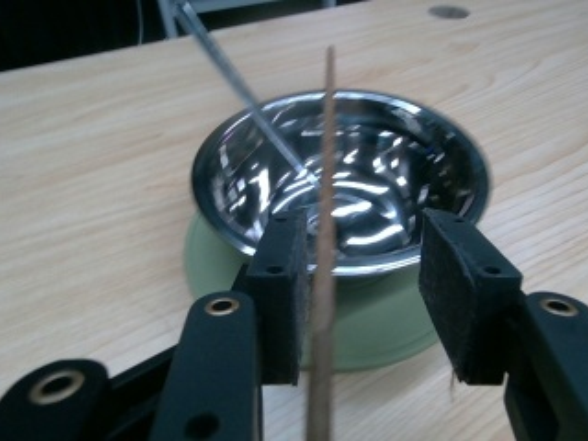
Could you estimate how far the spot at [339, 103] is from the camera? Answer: Maybe 0.229 m.
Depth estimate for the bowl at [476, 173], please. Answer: Looks like 0.174 m.
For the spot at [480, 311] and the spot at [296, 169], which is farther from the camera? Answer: The spot at [296, 169] is further away.
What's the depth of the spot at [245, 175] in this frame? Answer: Maybe 0.208 m.
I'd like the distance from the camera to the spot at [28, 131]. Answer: Close to 0.306 m.
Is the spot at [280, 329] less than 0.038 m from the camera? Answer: No
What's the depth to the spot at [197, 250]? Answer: 0.213 m, roughly.
